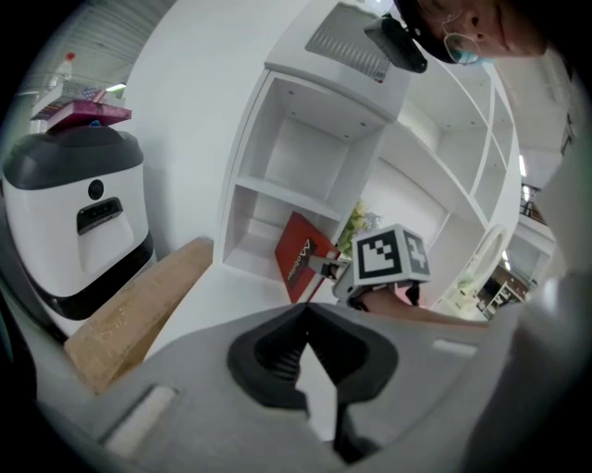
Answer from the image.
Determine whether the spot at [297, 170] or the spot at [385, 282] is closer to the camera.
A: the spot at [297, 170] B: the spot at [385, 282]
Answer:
B
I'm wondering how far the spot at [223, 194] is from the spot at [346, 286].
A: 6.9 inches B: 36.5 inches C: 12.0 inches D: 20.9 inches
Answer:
C
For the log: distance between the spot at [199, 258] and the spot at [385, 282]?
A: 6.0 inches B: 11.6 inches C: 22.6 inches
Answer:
C
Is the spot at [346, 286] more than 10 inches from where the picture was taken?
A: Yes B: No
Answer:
B
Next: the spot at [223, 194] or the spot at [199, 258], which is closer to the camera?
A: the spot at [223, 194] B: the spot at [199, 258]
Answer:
A
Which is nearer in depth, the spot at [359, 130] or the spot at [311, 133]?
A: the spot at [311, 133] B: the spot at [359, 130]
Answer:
B
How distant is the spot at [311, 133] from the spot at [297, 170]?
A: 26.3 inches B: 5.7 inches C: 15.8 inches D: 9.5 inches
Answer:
B
